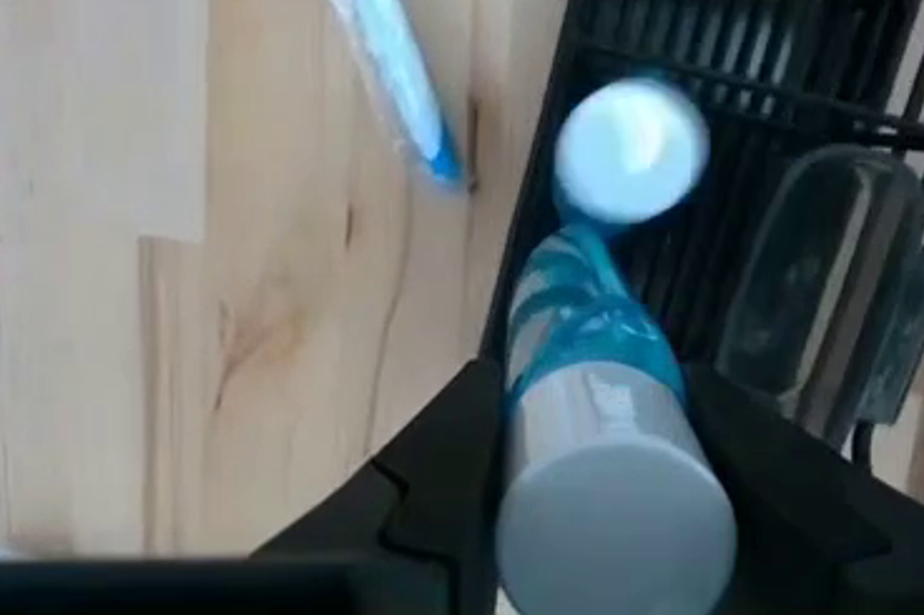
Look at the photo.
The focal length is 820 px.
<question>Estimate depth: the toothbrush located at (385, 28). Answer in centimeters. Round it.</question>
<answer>22</answer>
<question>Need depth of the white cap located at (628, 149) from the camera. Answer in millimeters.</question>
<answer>133</answer>
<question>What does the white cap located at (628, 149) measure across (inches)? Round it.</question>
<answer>1</answer>
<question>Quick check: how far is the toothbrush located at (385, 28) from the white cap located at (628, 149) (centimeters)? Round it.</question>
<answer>11</answer>
